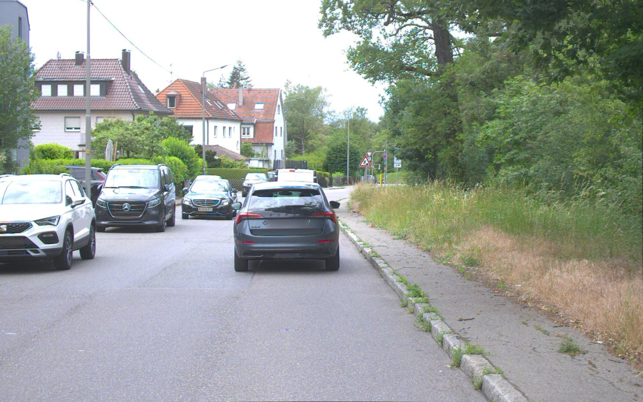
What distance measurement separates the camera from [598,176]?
1110 inches

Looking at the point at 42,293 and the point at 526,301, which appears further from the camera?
the point at 42,293

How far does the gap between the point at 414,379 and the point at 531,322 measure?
3.19m

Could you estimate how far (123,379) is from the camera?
9.10 meters

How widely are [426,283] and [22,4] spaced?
5019 cm

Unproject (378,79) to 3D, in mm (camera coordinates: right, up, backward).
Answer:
(2548, 5039, -49443)

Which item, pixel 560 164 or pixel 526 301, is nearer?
pixel 526 301

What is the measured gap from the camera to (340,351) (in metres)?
10.8

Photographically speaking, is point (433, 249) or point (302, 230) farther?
point (433, 249)

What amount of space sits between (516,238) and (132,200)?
1469cm

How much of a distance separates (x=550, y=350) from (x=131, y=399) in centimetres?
384

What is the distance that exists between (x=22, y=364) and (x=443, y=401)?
3807 millimetres

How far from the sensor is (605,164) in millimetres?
28284

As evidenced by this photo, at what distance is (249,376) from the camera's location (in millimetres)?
9362

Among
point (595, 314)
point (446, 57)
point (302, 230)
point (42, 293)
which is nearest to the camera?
point (595, 314)

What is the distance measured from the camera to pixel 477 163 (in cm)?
4378

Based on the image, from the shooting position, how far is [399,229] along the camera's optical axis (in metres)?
33.3

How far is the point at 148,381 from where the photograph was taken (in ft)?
29.6

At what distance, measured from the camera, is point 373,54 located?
51.7 meters

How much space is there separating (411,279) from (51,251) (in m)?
5.83

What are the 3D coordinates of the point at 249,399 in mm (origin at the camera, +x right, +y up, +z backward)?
(-501, -1453, -8294)

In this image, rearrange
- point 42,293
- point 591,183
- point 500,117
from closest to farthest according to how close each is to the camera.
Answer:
1. point 42,293
2. point 591,183
3. point 500,117

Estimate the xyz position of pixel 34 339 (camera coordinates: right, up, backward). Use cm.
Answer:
(-284, -141, -1144)
